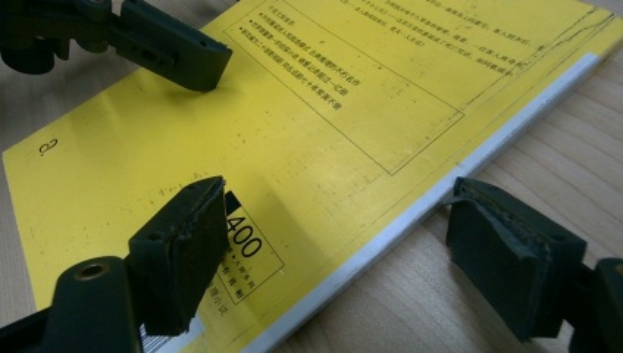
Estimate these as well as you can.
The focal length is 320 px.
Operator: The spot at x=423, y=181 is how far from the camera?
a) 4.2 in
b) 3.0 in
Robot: a) 4.2 in
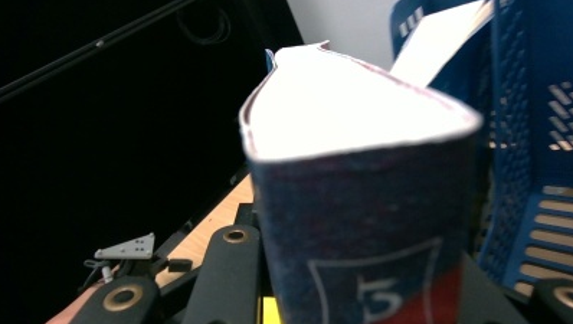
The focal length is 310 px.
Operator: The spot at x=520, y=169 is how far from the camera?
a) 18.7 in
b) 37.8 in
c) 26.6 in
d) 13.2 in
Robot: d) 13.2 in
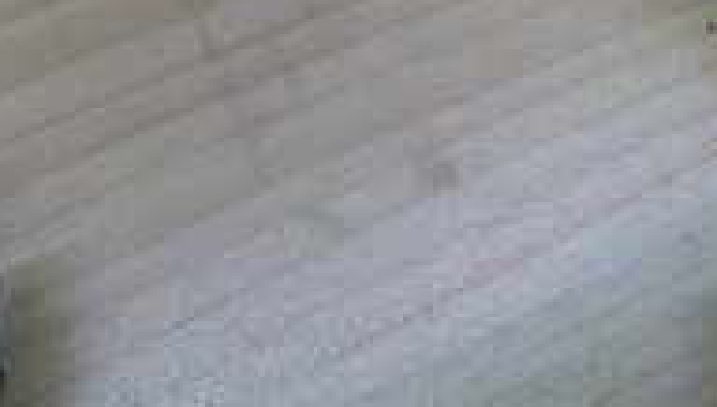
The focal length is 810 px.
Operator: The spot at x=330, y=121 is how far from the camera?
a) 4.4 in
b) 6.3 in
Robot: a) 4.4 in
